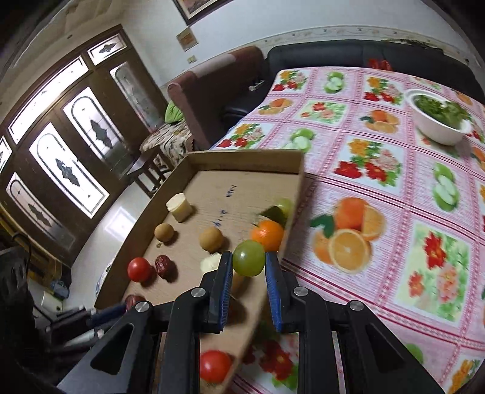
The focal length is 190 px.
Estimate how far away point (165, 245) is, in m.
0.241
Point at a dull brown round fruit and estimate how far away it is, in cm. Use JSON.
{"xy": [211, 240], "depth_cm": 19.6}
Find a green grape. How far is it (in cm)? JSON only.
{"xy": [248, 256], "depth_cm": 11.5}
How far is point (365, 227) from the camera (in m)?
0.168
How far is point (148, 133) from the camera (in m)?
2.648
